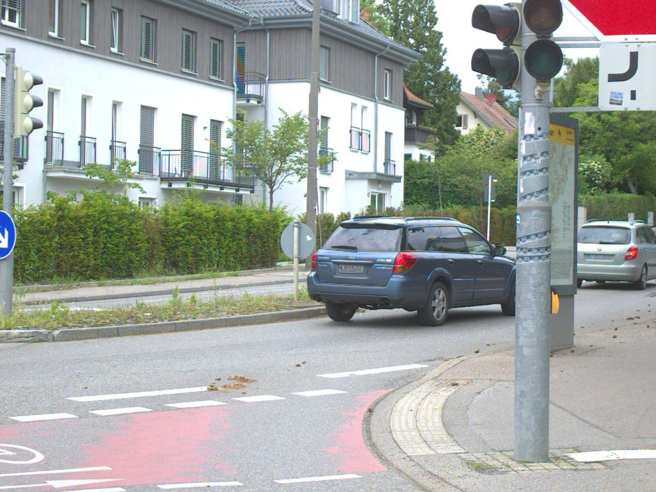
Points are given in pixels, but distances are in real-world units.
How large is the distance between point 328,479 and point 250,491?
61 cm

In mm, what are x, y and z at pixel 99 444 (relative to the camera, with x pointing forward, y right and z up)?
(9597, -1543, -1332)

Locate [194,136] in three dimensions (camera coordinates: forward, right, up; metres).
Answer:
(50.72, -4.76, 3.88)

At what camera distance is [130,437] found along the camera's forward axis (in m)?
9.93

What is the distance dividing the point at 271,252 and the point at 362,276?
21.0 meters

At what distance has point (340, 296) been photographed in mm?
19000

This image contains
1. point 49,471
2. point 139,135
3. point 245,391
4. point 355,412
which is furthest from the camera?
point 139,135

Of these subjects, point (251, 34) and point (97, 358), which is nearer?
point (97, 358)

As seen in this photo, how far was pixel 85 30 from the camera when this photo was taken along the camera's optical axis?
4397 centimetres

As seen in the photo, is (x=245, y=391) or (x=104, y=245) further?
(x=104, y=245)

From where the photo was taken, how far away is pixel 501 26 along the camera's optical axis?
8.99m

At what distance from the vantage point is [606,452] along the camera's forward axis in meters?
9.31

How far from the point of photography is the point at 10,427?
10297 millimetres

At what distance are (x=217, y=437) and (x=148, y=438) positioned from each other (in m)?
0.49

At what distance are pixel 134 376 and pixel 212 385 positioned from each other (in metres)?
0.93

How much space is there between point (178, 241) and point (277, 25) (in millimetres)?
25170

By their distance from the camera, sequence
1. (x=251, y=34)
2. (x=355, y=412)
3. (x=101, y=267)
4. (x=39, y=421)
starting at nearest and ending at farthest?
(x=39, y=421)
(x=355, y=412)
(x=101, y=267)
(x=251, y=34)

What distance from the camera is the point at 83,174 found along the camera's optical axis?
42588 millimetres

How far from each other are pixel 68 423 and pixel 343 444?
2.15m

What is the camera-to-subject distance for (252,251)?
38.8 metres

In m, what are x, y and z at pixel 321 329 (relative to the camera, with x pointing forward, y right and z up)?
(19.35, -0.09, -1.13)

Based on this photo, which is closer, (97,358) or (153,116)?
(97,358)

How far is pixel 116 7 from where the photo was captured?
45549 millimetres
